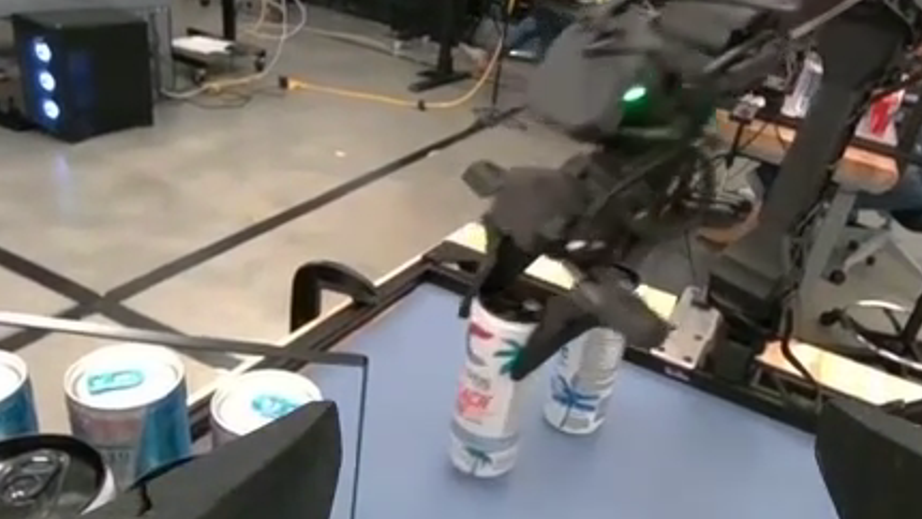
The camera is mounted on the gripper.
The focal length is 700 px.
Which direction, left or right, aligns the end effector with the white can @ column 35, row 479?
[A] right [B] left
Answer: [B] left
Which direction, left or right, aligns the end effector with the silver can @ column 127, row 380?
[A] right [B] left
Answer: [B] left
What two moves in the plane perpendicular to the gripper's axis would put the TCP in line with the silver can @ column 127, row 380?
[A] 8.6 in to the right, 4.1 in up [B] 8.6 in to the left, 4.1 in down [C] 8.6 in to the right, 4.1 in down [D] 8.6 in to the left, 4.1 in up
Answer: [B] 8.6 in to the left, 4.1 in down
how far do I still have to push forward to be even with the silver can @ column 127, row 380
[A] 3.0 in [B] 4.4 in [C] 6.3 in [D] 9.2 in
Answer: [D] 9.2 in
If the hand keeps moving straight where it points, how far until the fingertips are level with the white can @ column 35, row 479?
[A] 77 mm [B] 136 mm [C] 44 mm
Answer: [B] 136 mm
